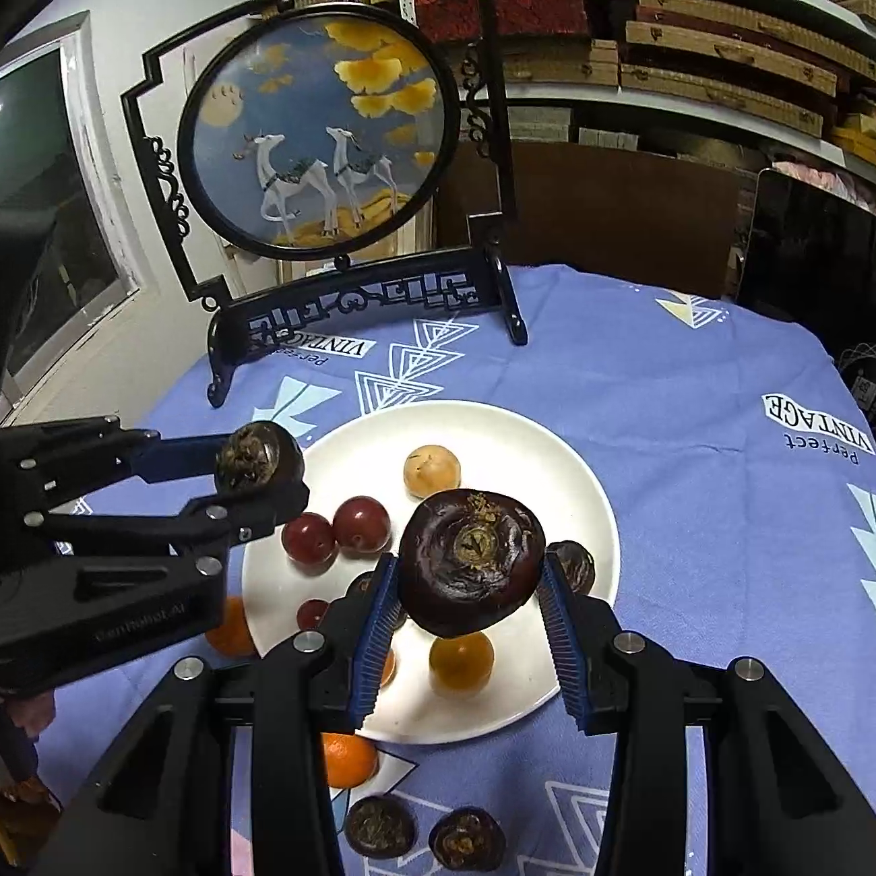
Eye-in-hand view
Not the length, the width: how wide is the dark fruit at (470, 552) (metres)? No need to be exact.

0.04 metres.

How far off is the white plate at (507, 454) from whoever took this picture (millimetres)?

324 millimetres.

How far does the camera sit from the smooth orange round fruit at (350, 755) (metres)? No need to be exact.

0.17 metres.

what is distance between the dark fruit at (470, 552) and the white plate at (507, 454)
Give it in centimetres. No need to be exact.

22 centimetres.

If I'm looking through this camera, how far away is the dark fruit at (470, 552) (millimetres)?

113 millimetres.

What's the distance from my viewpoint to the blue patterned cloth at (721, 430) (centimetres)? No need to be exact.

33 centimetres.

